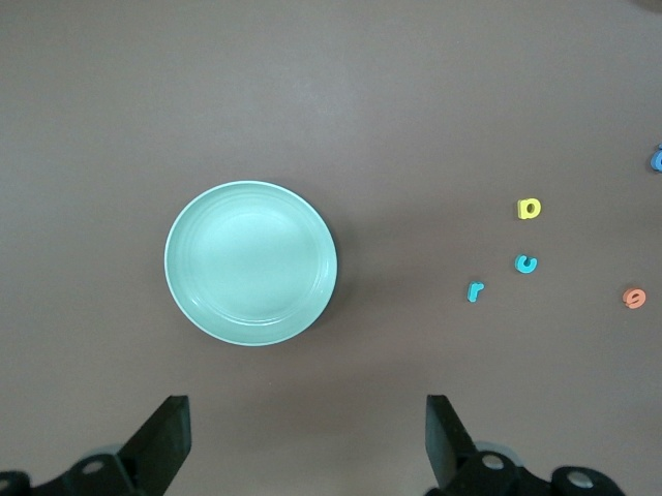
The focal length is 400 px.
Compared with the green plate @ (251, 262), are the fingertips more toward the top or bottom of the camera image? bottom
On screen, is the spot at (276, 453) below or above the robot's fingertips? below
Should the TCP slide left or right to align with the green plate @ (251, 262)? left
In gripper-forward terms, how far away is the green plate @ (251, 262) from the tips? 32.1 centimetres
